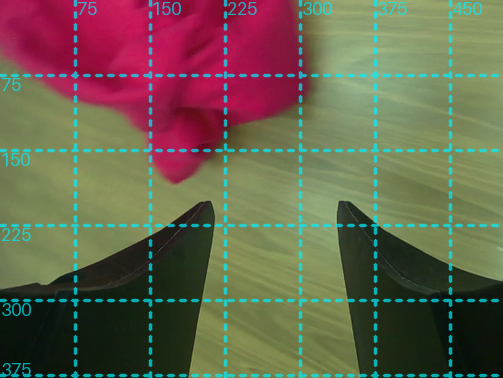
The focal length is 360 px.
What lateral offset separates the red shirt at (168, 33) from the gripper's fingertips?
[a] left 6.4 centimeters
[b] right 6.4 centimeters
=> a
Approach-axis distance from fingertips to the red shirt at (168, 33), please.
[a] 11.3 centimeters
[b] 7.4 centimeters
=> a
